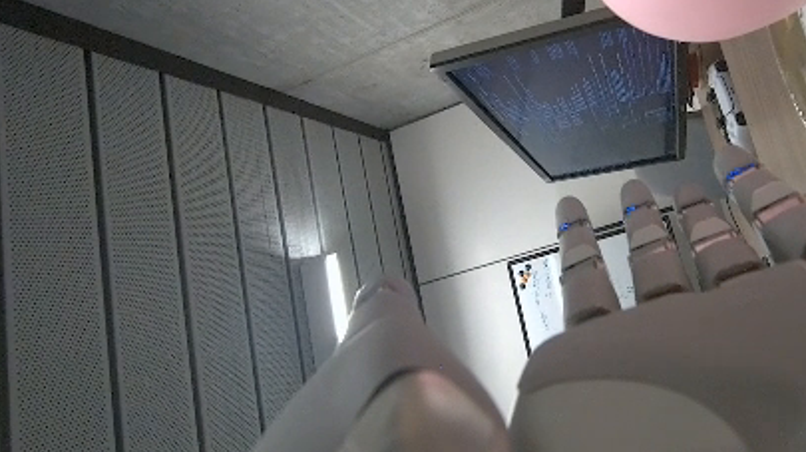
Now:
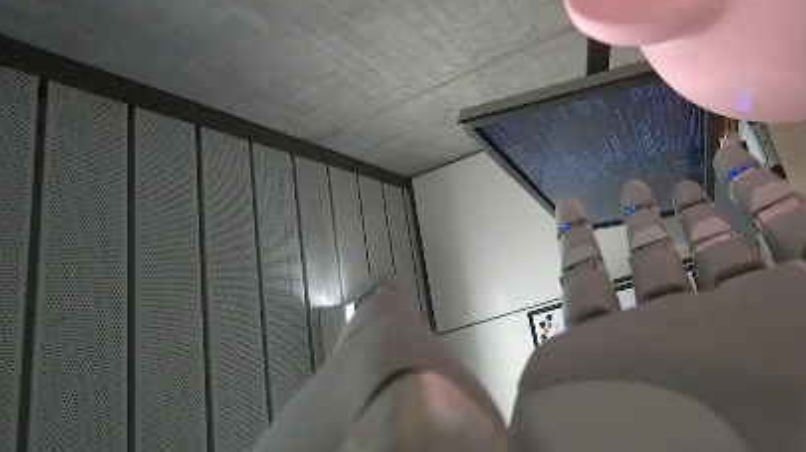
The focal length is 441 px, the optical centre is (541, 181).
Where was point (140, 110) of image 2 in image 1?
[97, 55]
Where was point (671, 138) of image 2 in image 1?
[644, 86]
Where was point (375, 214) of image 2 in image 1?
[352, 168]
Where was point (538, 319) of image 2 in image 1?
[517, 269]
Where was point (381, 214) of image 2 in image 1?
[358, 168]
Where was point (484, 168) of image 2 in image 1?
[463, 120]
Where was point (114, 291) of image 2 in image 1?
[85, 241]
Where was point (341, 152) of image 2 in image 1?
[315, 103]
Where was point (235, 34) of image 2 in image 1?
out of view
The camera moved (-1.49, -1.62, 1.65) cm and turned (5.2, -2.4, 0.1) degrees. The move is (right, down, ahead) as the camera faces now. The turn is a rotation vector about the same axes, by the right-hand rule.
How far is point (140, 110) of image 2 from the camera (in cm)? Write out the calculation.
Same point in image 1: (97, 55)
Lens distortion: small, but non-square pixels can throw off triangulation
Depth by eye ≈ 144.5 cm
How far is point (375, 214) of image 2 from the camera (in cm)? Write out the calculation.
Same point in image 1: (352, 168)
Lens distortion: small
With the camera's turn undone = (352, 168) rotated by (-5.2, 2.4, -0.1) degrees = (373, 208)
Disparity in y = 208 - 214 = -6 px, too small to triangulate
Depth by eye ≈ 236.6 cm
